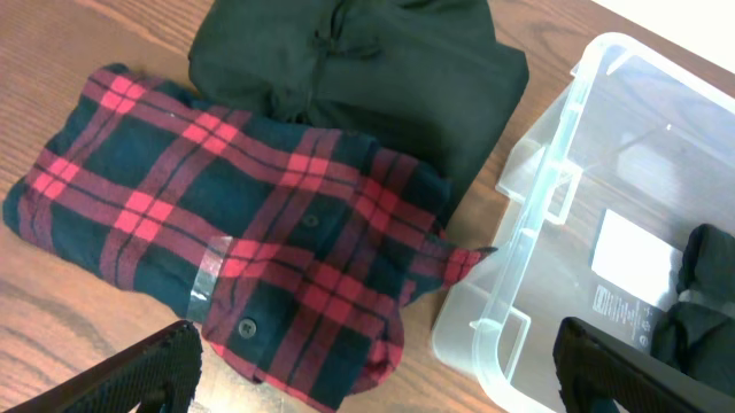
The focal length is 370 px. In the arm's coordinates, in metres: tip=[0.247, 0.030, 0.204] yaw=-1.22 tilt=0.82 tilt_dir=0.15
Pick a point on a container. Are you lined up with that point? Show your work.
Container: at (621, 156)
Going straight down, the gripper lands at: (319, 339)
Gap right in the image: about 0.277 m
Gap up in the image: about 0.165 m
Image right, in the arm's axes = (cos(yaw), sin(yaw)) = (cos(-1.22), sin(-1.22)) = (0.344, -0.939)
Image up, in the arm's axes = (-sin(yaw), cos(yaw)) = (0.939, 0.344)
Move = gap right * image right + gap up * image up = 0.277 * (0.344, -0.939) + 0.165 * (0.939, 0.344) = (0.250, -0.203) m
New position = tip + move = (0.247, 0.030) + (0.250, -0.203) = (0.497, -0.173) m
Distance to move = sqrt(0.250^2 + (-0.203)^2) = 0.322 m
Lined up (within 0.02 m)? 0.322 >= 0.02, so no
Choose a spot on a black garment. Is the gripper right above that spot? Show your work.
Black garment: at (392, 69)
Going straight down, the gripper lands at: (319, 339)
Gap right in the image: about 0.053 m
Gap up in the image: about 0.222 m
Image right, in the arm's axes = (cos(yaw), sin(yaw)) = (cos(-1.22), sin(-1.22)) = (0.344, -0.939)
Image up, in the arm's axes = (-sin(yaw), cos(yaw)) = (0.939, 0.344)
Move = gap right * image right + gap up * image up = 0.053 * (0.344, -0.939) + 0.222 * (0.939, 0.344) = (0.227, 0.027) m
New position = tip + move = (0.247, 0.030) + (0.227, 0.027) = (0.474, 0.057) m
Distance to move = sqrt(0.227^2 + 0.027^2) = 0.229 m
Lined up (within 0.02 m)? 0.229 >= 0.02, so no
